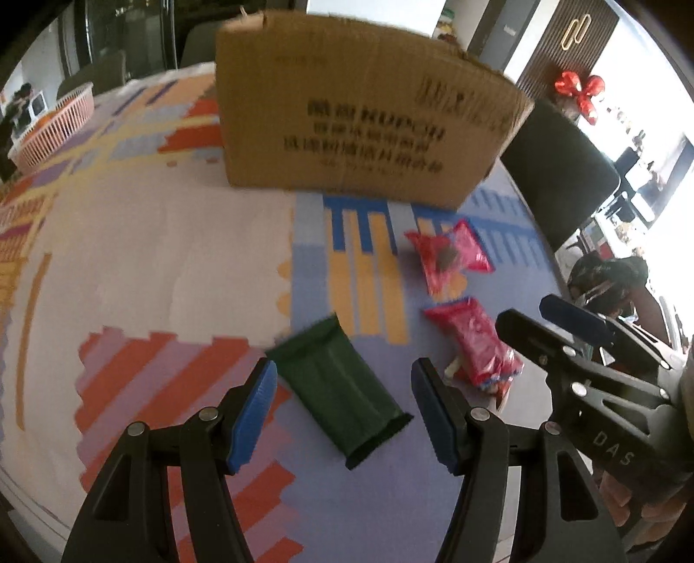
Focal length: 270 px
1. Is a dark green snack packet in the frame? Write 1 for yes and 0 for no.
1
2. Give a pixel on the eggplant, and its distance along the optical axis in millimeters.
Eggplant not found
